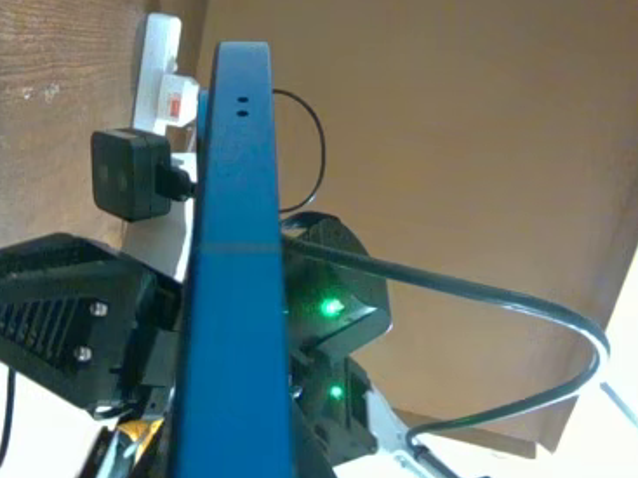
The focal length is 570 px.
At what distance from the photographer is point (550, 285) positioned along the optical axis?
41.96 inches

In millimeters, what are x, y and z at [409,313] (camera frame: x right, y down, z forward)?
(160, 135, 1067)

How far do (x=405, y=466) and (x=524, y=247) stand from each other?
70.9 centimetres

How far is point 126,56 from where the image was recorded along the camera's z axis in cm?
48.5

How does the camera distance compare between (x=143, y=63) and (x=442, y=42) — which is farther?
(x=442, y=42)

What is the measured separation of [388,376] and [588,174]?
498mm

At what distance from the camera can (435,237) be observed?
1.027 meters

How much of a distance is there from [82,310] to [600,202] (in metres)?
0.989

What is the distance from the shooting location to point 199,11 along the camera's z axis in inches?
31.97

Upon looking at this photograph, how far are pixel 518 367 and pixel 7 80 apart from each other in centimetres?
104.0

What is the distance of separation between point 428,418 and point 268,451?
3.705ft

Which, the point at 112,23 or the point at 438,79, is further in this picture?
the point at 438,79

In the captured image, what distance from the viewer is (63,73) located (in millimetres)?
350

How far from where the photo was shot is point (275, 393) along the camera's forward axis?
0.077 m

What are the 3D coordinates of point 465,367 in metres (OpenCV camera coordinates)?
(0.267, 0.239, 1.107)

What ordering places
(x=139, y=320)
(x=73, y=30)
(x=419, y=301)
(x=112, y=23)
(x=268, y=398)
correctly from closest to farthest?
1. (x=268, y=398)
2. (x=139, y=320)
3. (x=73, y=30)
4. (x=112, y=23)
5. (x=419, y=301)

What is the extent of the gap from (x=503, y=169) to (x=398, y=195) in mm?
179

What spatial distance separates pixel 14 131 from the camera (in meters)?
0.298

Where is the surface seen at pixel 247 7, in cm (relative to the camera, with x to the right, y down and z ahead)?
(-11.8, -38.2, 90.9)

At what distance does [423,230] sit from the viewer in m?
1.021

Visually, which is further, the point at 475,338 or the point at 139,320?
the point at 475,338

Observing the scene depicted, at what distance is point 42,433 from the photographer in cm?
46.4

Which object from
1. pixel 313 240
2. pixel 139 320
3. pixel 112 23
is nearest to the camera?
pixel 139 320
